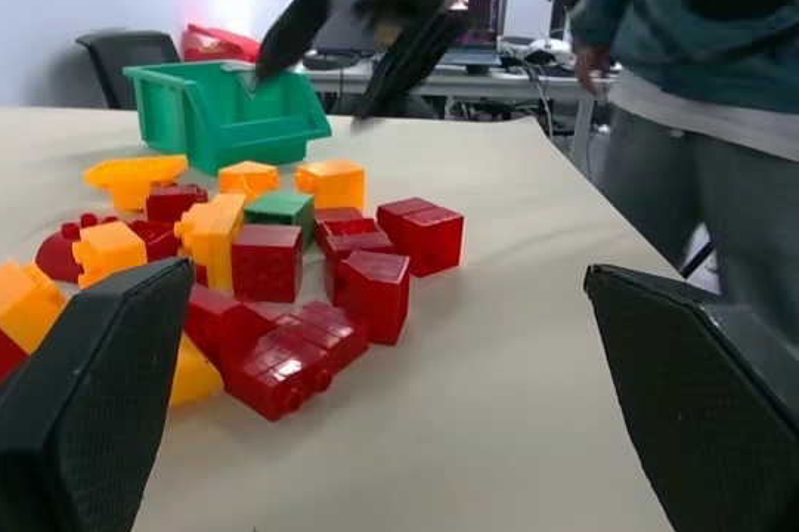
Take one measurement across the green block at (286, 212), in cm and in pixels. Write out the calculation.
Actual size ≈ 4.0 cm
Edges: (258, 199), (313, 224)
Size in the image = √((313 - 258)² + (224 - 199)²) = 60 px
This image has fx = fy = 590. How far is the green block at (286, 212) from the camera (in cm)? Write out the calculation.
Distance from the camera = focal length × actual size / size in the image = 590 × 4.0 / 60 = 39.3 cm
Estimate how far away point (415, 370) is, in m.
0.26
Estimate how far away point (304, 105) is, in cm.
62.2
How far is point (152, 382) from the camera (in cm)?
8.2
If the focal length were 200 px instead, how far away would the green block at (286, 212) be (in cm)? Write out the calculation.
Distance from the camera = focal length × actual size / size in the image = 200 × 4.0 / 60 = 13.3 cm
